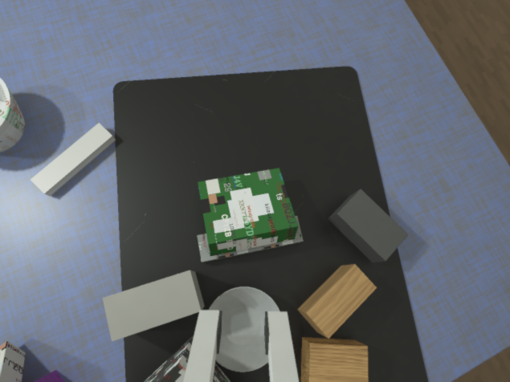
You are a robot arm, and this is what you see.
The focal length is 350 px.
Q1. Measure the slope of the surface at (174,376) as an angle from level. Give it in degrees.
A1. approximately 42 deg

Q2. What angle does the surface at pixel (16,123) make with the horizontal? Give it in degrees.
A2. approximately 75 deg

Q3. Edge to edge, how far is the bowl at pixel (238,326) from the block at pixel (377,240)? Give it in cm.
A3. approximately 13.0 centimeters

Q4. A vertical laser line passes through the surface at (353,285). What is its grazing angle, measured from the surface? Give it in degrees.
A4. approximately 90 deg

